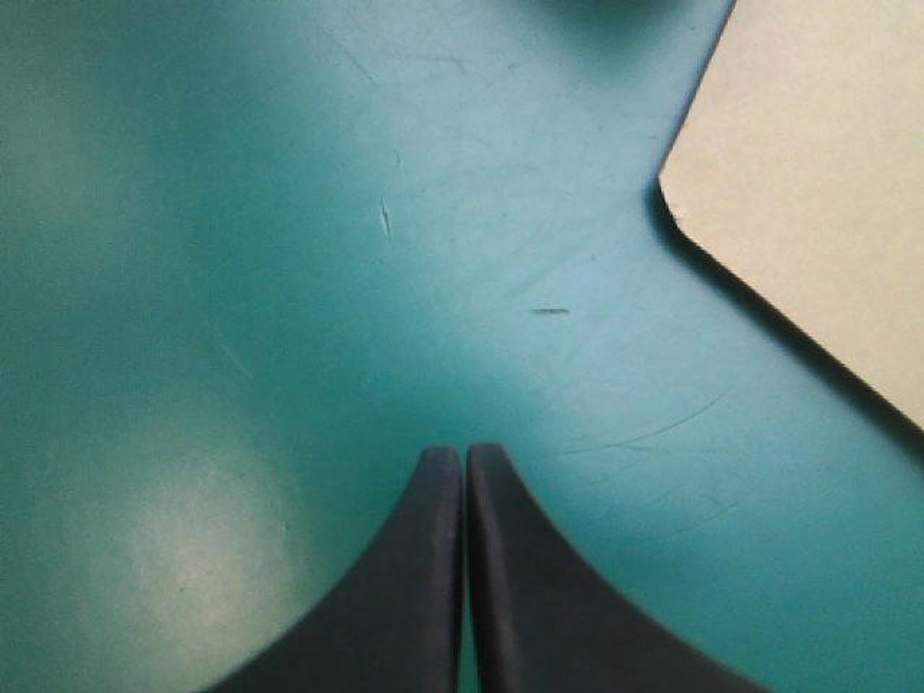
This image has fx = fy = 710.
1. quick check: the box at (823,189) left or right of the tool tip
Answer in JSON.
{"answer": "right"}
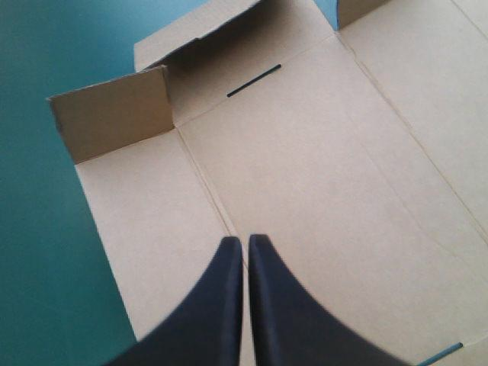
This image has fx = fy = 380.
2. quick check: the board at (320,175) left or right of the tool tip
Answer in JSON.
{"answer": "right"}
